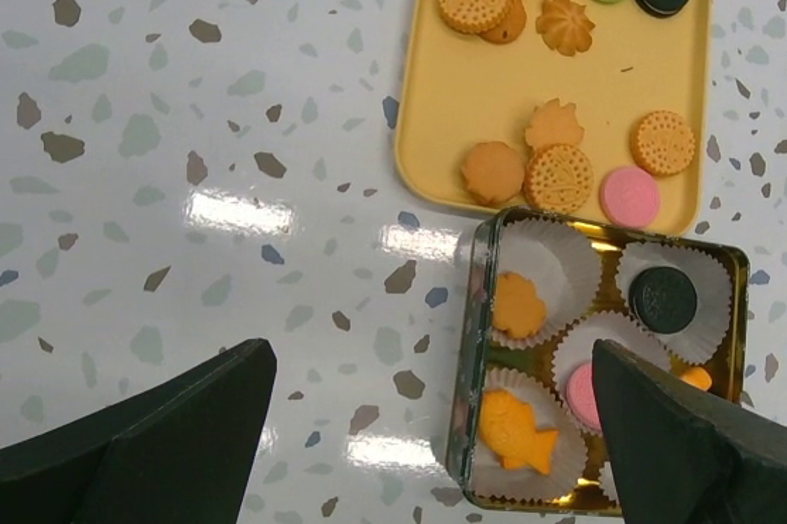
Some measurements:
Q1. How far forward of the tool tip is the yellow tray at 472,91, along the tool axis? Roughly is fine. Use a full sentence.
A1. Looking down the gripper's axis, the fingertips are behind the yellow tray at 472,91 by 10 in.

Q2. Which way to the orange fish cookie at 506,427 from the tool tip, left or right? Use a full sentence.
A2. Relative to the end effector, the orange fish cookie at 506,427 falls on the right.

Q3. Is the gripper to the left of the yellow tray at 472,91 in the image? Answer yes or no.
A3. yes

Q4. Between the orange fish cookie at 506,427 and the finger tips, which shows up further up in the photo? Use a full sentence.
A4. In the photo, the finger tips appear further up.

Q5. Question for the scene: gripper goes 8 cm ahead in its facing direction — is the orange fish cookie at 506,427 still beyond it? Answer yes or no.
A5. no

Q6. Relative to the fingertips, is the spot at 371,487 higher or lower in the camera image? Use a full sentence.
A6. The spot at 371,487 is lower in the camera image.

